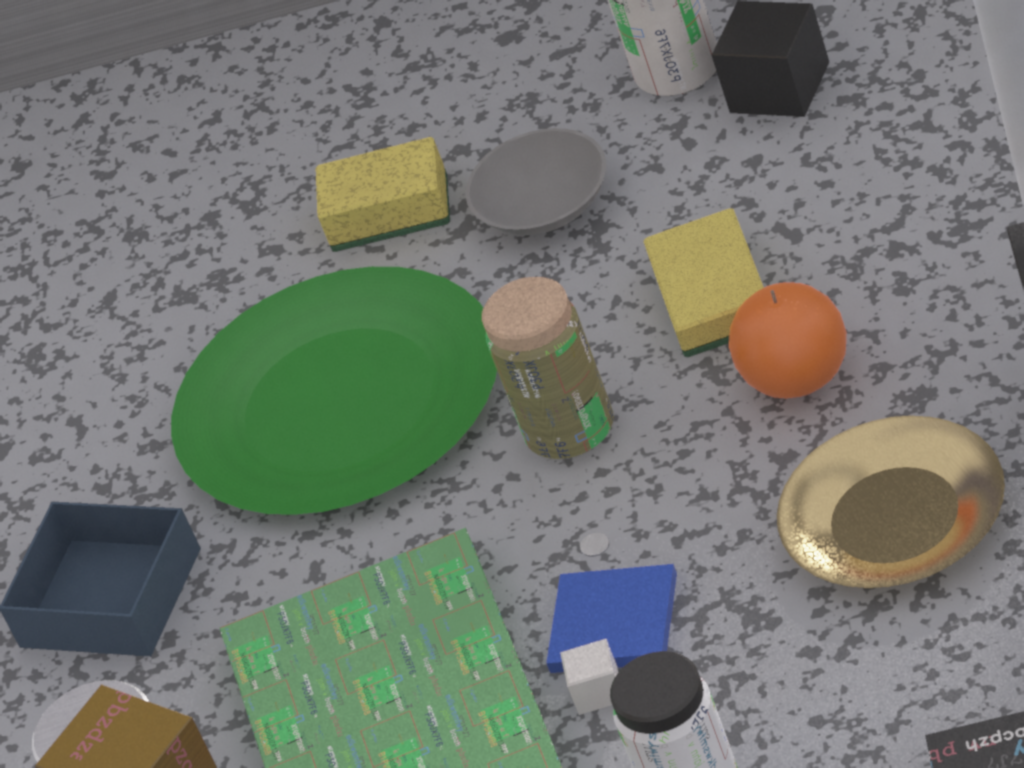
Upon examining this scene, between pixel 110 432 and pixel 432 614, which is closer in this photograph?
pixel 432 614

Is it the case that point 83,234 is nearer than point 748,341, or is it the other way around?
point 748,341

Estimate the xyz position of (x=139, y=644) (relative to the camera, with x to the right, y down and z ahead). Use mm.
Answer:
(-247, 173, 2842)

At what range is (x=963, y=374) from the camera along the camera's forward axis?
9.275 feet

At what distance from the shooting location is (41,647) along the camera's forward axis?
288.0 centimetres

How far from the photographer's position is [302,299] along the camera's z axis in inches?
119.69

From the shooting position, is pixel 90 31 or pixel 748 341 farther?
pixel 90 31

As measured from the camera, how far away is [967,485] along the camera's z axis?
274.4 centimetres

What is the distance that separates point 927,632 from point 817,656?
2.78 inches

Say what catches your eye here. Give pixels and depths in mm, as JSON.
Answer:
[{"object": "cube", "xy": [590, 675], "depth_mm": 2687}, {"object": "sponge", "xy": [703, 278], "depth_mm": 2919}]

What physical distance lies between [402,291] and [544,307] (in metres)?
0.236

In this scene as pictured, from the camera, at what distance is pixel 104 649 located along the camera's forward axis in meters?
2.859

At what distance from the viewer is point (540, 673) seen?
8.995 feet

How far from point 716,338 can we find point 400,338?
0.236 meters

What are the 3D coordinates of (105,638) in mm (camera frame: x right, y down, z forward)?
(-271, 169, 2849)

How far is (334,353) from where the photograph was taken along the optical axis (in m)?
3.005

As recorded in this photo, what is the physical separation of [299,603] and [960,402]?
1.488ft

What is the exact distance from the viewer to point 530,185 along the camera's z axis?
3074mm
